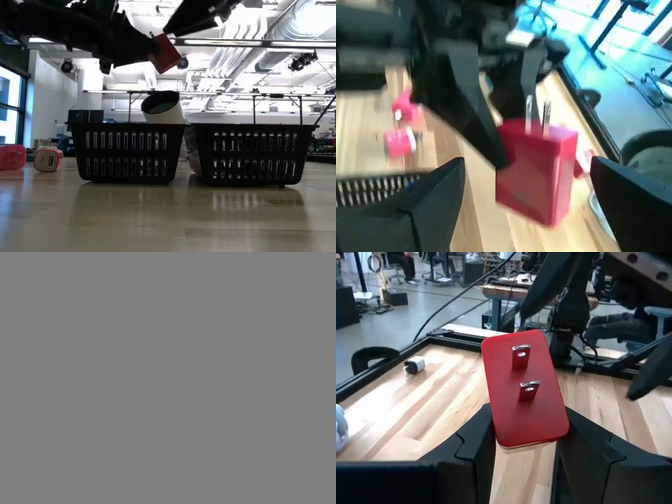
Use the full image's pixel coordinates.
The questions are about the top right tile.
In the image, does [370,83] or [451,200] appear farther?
[370,83]

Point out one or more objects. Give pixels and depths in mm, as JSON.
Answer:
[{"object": "adapter", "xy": [536, 170], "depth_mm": 126}]

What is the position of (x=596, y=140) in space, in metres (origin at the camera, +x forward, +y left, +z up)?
(0.510, -0.212, -0.033)

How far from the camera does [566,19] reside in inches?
134.86

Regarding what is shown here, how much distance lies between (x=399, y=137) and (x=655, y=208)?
311 mm

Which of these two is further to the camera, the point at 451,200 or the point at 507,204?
the point at 507,204

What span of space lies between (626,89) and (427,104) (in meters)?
3.021

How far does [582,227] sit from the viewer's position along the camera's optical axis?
35.5 centimetres

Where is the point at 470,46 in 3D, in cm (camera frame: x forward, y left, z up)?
(13.5, 2.0, 4.7)

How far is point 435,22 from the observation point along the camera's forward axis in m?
0.135

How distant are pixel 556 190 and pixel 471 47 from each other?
9.5cm

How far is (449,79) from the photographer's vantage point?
0.136m

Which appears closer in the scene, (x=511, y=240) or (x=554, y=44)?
(x=554, y=44)

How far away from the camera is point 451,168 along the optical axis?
9.1 cm

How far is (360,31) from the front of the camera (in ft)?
0.371

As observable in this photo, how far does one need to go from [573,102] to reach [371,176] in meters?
0.475

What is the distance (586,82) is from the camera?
2482mm

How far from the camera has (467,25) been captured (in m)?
0.151
